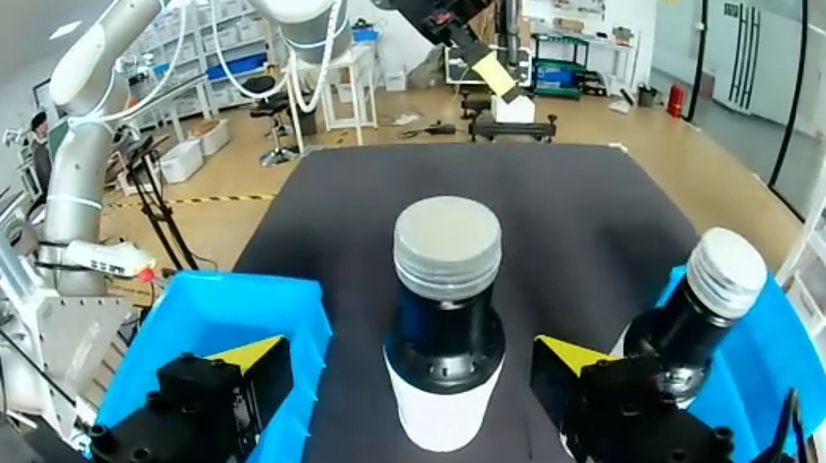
Set the gripper width for the cap seen at (x=447, y=234): how wide is it?
=> 37 mm
Need depth of the cap seen at (x=447, y=234) from the camera.
=> 116 mm
